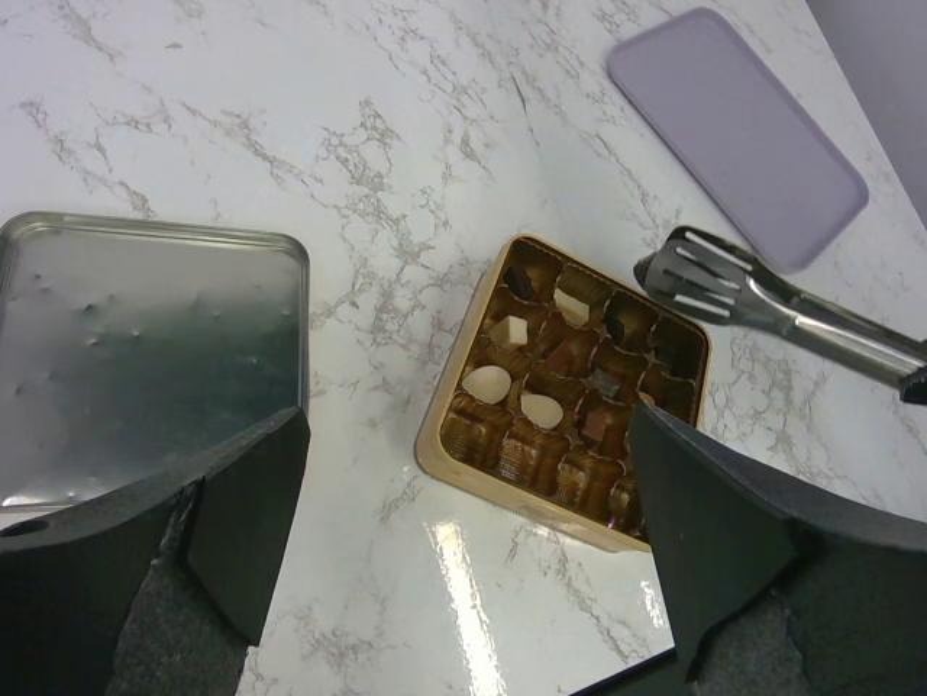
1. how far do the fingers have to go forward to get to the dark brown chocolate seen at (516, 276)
23.4 centimetres
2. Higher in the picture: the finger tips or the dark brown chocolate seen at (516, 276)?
the dark brown chocolate seen at (516, 276)
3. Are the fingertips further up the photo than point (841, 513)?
yes
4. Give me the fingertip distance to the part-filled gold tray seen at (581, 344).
29.0 centimetres
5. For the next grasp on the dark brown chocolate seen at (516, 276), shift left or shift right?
right
